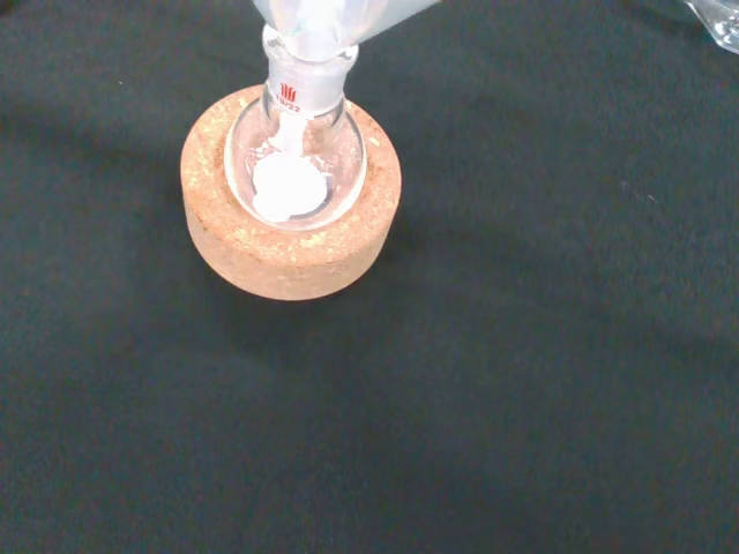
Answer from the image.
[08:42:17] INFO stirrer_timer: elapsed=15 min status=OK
### what is distance of point (7, 105) to the camera
A rough figure will do.
Around 28 centimeters.

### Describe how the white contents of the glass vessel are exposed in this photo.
Overexposed, with little detail

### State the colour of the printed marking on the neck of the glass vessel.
Red

### How far does point (168, 61) lie from the point of view of this shot? A rough figure will do.
Around 30 centimeters.

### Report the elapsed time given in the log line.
The elapsed time is 15 min.

### How far back from point (329, 97) is point (303, 279) along the optical axis? A rough figure will do.
Around 4 centimeters.

### Out of the flask at (297, 162) and point (127, 64), which is closer in?
The flask at (297, 162).

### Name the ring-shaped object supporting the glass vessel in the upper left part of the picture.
A cork ring stand

